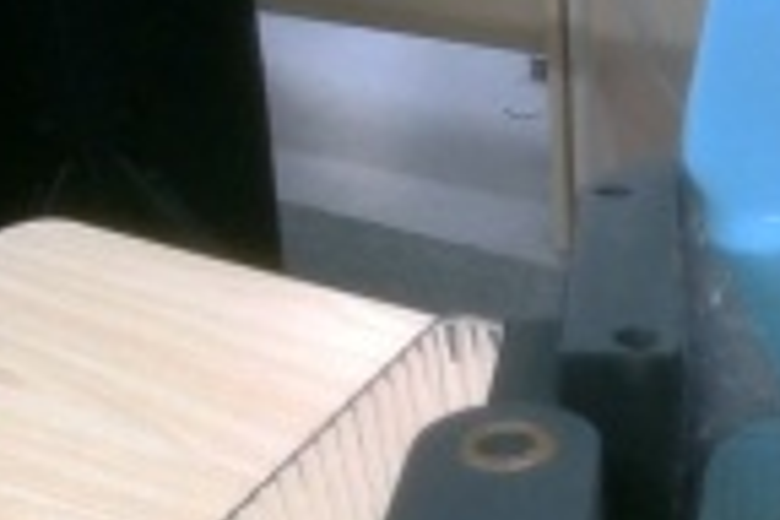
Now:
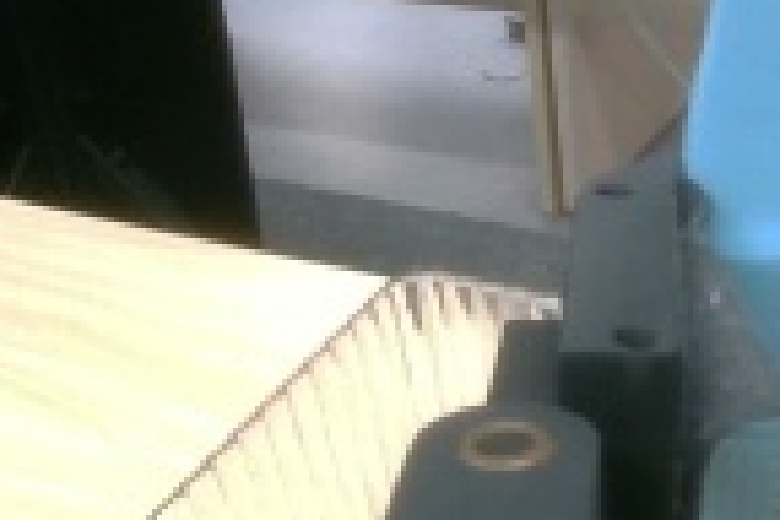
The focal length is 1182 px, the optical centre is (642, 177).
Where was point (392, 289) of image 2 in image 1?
[437, 327]
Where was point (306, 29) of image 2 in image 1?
[337, 61]
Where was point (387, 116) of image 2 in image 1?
[410, 147]
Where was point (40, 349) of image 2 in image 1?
[112, 360]
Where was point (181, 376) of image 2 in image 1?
[236, 389]
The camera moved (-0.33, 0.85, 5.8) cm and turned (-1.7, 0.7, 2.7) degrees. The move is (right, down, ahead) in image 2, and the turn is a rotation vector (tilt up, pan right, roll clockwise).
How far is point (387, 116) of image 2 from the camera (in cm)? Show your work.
Same point in image 1: (410, 147)
Lens distortion: small
Without the rotation = (410, 147) rotated by (1.7, -0.7, -2.7) degrees = (393, 123)
Disparity in y = 123 − 116 = 7 px, too small to triangulate
Estimated depth ≈ 218.6 cm
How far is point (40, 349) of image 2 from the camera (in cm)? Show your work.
Same point in image 1: (112, 360)
Lens distortion: small
Without the rotation = (112, 360) rotated by (1.7, -0.7, -2.7) degrees = (105, 350)
Disparity in x = 105 − 40 = 65 px
Pixels from centre = 105 − 642 = -537 px
Depth = (focal length × move right − pixels from centre × move ahead) / disparity = (1182 × (-0.33) − (-537) × 5.8) / 65 = (-390.06 − (-3114.6)) / 65 = 2724.54 / 65 = 41.9 cm
